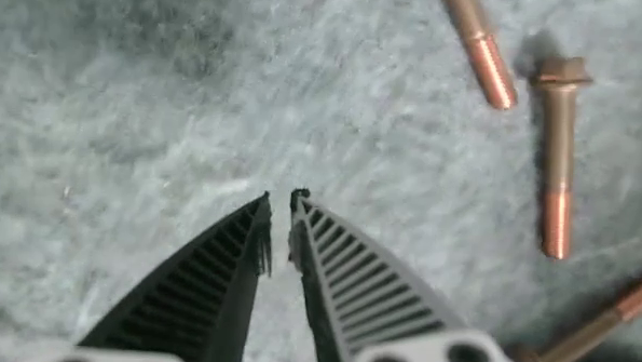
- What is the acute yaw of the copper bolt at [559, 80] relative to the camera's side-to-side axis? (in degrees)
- Approximately 81°
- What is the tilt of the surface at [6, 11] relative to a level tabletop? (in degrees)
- Approximately 0°
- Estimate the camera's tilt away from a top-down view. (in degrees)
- Approximately 15°
